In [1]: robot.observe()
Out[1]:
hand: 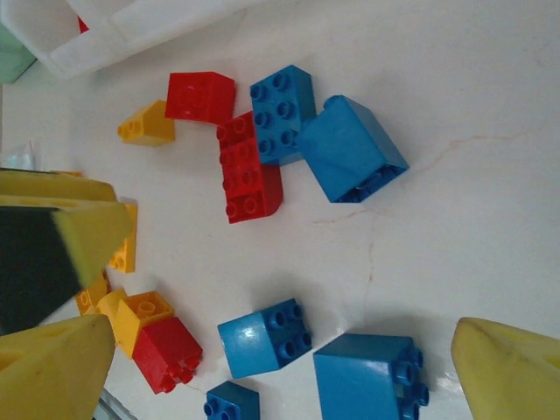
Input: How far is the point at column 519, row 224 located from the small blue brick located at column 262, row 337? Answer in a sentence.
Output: The actual distance between the point at column 519, row 224 and the small blue brick located at column 262, row 337 is close to 5.1 inches.
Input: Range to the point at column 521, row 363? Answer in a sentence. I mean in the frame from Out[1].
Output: From the lens, the point at column 521, row 363 is about 2.7 inches away.
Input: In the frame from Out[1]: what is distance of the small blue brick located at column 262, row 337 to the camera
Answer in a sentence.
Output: The estimated depth of the small blue brick located at column 262, row 337 from the camera is 7.2 inches.
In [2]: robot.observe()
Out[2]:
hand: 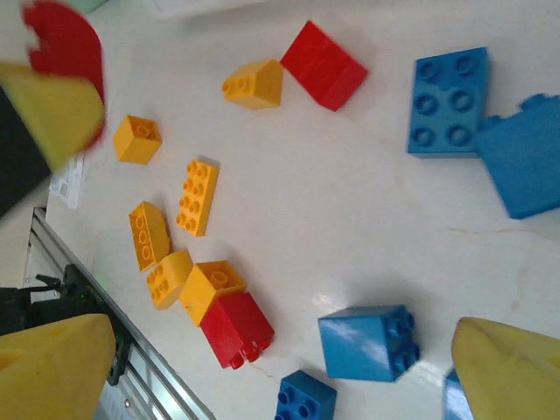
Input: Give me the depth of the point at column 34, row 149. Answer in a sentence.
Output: Seen from the camera, the point at column 34, row 149 lies at a depth of 4.9 inches.
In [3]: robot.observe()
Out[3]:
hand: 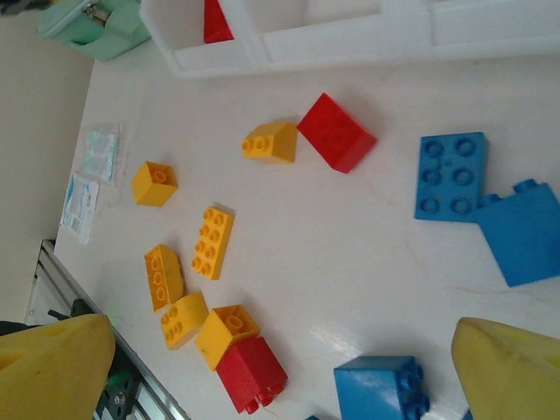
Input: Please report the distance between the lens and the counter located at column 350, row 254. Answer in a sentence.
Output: The range from the camera to the counter located at column 350, row 254 is 9.4 inches.
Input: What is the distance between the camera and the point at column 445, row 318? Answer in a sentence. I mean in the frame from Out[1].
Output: The point at column 445, row 318 lies at roughly 6.1 inches from the camera.
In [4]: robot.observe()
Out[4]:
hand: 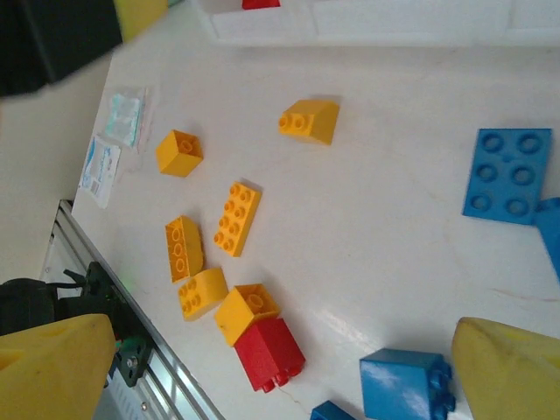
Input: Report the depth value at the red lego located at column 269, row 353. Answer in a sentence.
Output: Measured from the camera, the red lego located at column 269, row 353 is 9.6 inches away.
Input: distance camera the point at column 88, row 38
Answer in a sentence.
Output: The camera is separated from the point at column 88, row 38 by 5.5 inches.
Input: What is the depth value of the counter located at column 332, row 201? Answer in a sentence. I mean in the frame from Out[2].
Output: The counter located at column 332, row 201 sits 8.8 inches from the camera.
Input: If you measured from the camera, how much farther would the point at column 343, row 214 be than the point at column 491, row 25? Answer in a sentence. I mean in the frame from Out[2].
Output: From the camera, the point at column 343, row 214 is more distant than the point at column 491, row 25 by 2.0 inches.
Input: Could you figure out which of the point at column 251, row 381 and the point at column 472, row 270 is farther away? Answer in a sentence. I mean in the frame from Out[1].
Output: Of the point at column 251, row 381 and the point at column 472, row 270, the one with the larger depth is the point at column 251, row 381.
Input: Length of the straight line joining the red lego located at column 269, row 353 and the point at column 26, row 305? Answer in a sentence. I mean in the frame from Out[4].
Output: The actual distance between the red lego located at column 269, row 353 and the point at column 26, row 305 is close to 11.4 inches.
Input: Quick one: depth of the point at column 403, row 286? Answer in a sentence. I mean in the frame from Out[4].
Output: From the look of it, the point at column 403, row 286 is 8.6 inches from the camera.
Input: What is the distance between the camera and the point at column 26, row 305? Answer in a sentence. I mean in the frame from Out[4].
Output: The camera sees the point at column 26, row 305 at a depth of 14.4 inches.
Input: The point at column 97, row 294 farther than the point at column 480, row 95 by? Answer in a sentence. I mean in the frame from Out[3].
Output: The depth of the point at column 97, row 294 exceeds that of the point at column 480, row 95 by 11.4 inches.
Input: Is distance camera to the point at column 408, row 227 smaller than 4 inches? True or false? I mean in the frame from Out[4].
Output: False
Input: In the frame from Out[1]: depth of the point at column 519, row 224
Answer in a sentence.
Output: Seen from the camera, the point at column 519, row 224 lies at a depth of 5.5 inches.
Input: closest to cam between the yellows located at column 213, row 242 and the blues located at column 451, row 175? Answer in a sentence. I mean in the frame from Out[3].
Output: The yellows located at column 213, row 242 and the blues located at column 451, row 175 differ in depth, and the closer of them is the blues.
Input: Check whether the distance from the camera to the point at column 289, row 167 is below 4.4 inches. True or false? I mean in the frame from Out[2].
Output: False
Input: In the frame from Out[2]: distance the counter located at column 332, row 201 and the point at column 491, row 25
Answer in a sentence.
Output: Measured in 3D, the distance from the counter located at column 332, row 201 to the point at column 491, row 25 is 4.9 inches.
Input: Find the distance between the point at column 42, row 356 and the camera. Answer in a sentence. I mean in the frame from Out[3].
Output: Measured from the camera, the point at column 42, row 356 is 2.7 inches away.
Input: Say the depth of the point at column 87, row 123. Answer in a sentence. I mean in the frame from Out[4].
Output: Relative to the camera, the point at column 87, row 123 sits at a depth of 24.6 inches.
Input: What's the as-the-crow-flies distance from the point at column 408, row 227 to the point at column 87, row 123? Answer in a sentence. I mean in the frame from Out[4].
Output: distance from the point at column 408, row 227 to the point at column 87, row 123 is roughly 24.3 inches
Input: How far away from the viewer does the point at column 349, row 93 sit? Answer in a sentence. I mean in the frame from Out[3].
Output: In camera coordinates, the point at column 349, row 93 has a depth of 9.9 inches.
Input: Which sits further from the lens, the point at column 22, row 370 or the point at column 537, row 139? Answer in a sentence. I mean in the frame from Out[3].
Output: From the camera's viewpoint, the farther of the point at column 537, row 139 and the point at column 22, row 370 is the point at column 537, row 139.
